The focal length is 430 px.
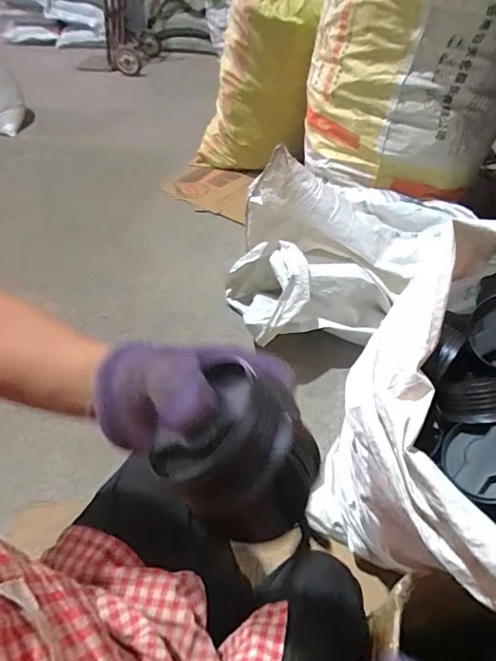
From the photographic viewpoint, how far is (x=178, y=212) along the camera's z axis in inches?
68.38

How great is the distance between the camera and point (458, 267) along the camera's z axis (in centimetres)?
43.8

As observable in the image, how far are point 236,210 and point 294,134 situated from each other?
0.375 meters

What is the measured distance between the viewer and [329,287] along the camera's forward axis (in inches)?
40.17

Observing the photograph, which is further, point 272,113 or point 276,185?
point 272,113

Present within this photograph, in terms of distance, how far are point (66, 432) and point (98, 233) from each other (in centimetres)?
90.6

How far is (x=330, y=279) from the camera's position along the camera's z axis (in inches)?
39.98

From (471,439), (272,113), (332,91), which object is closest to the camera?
(471,439)

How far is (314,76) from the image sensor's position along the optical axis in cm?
116.7

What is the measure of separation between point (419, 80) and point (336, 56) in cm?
24.4

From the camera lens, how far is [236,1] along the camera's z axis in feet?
4.672

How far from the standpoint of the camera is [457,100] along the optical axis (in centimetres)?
97.3

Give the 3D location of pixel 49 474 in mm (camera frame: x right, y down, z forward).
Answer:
(-388, 285, 966)

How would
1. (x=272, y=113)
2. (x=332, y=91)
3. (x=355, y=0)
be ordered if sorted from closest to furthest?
(x=355, y=0) → (x=332, y=91) → (x=272, y=113)

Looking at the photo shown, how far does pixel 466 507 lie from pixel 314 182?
804mm

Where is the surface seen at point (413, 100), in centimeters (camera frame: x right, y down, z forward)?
(42.2, -58.4, 100.3)

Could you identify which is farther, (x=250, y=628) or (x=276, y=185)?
(x=276, y=185)

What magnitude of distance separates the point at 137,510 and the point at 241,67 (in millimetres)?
1430

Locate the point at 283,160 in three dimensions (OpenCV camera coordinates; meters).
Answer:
(0.087, -0.388, 0.949)

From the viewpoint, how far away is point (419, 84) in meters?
0.973

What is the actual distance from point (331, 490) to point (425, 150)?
2.892 feet

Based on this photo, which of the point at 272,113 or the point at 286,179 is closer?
the point at 286,179

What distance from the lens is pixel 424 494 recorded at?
34.3 centimetres
